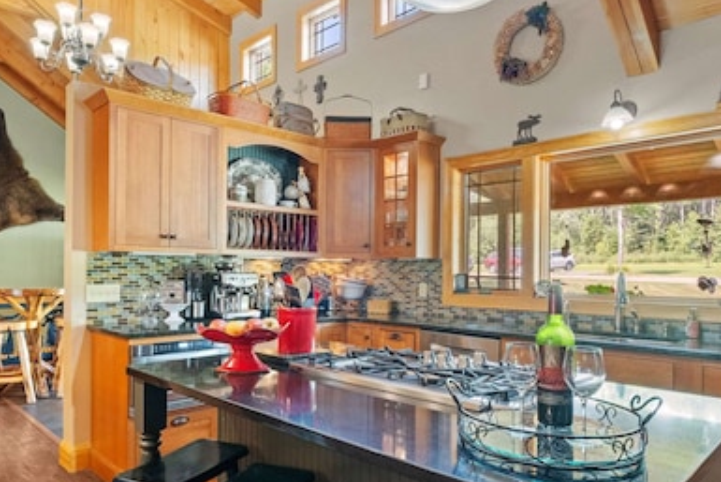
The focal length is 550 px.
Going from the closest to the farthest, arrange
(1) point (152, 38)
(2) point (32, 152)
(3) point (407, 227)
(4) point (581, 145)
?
(4) point (581, 145) → (3) point (407, 227) → (1) point (152, 38) → (2) point (32, 152)

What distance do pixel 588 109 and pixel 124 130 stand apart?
292 cm

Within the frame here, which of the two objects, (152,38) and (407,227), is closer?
(407,227)

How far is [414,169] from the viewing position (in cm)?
417

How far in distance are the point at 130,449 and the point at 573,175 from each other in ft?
10.8

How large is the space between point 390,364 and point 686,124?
242 centimetres

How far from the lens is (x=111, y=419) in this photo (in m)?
3.23

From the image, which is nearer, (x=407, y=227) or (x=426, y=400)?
(x=426, y=400)

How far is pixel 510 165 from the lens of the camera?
158 inches

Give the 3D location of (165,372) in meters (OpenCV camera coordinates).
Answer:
(-0.68, 0.46, 1.87)

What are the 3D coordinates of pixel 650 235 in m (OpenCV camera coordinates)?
(1.81, -0.03, 3.43)

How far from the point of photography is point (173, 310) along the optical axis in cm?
374

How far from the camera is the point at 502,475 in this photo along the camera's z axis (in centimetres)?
96

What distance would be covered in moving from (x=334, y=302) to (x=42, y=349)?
10.7 feet

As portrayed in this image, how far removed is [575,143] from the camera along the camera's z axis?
357 centimetres

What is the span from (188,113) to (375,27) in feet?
6.41

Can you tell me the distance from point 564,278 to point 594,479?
3013mm

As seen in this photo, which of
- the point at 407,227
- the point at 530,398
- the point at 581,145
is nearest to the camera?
the point at 530,398

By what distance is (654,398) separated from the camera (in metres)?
1.45

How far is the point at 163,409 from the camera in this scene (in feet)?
6.38

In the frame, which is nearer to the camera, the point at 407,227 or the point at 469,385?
the point at 469,385

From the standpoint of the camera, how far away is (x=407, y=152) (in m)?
4.23

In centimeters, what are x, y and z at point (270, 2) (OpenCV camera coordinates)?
(-95, -248, 583)
